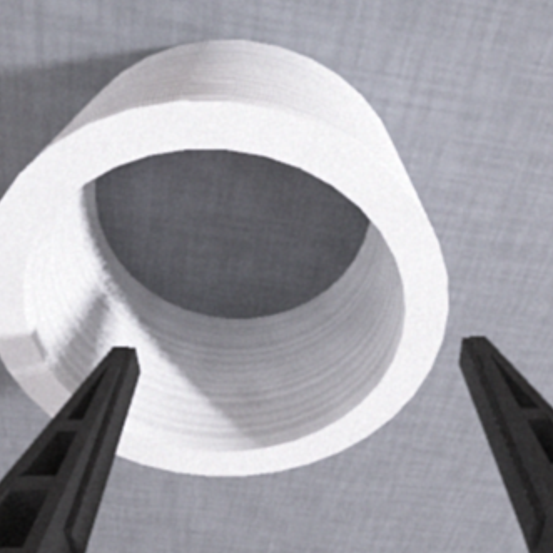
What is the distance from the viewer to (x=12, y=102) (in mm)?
139

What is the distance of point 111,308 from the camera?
0.154 m

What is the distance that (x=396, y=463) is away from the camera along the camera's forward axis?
0.707ft

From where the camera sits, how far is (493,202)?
0.505 ft

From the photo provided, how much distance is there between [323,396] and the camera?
0.464 ft

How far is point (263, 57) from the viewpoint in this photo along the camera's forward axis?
0.389 feet

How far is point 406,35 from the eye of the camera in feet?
0.421

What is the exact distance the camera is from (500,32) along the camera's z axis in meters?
0.128

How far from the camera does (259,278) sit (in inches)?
6.65

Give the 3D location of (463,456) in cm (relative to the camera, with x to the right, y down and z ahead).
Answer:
(6.8, 6.4, 21.4)
